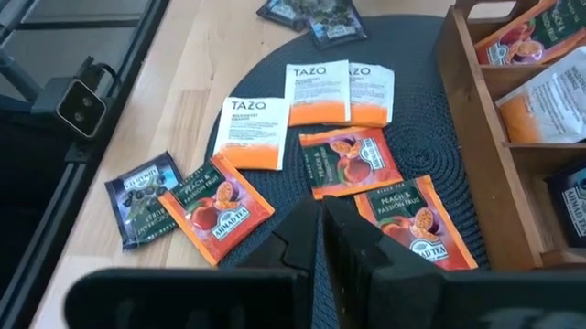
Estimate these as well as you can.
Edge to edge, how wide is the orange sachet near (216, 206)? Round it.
6cm
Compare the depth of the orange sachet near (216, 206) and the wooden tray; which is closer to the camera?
the wooden tray
